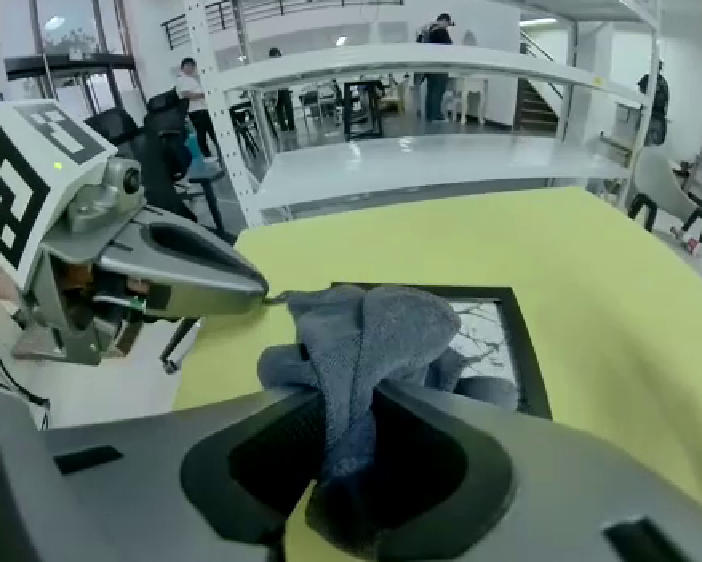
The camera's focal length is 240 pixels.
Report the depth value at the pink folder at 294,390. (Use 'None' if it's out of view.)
None
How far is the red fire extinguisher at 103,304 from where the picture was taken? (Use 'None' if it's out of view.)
None
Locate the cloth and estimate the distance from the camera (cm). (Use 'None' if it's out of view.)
365,337, 10.9cm
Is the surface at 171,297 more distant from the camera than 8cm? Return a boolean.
True
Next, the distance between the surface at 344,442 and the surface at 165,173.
135.6cm.
